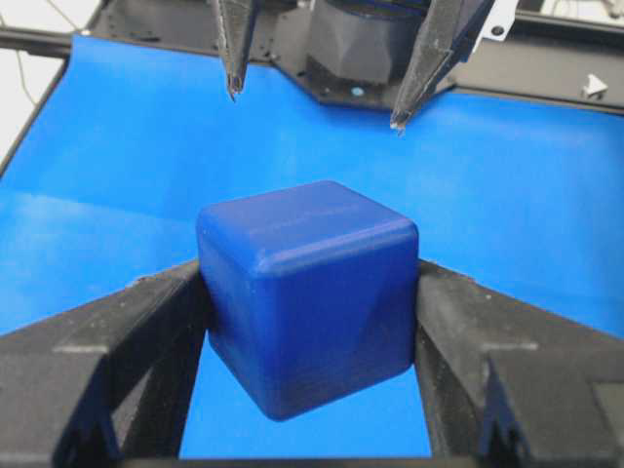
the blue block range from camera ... 0.124 metres
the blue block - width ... 0.045 metres
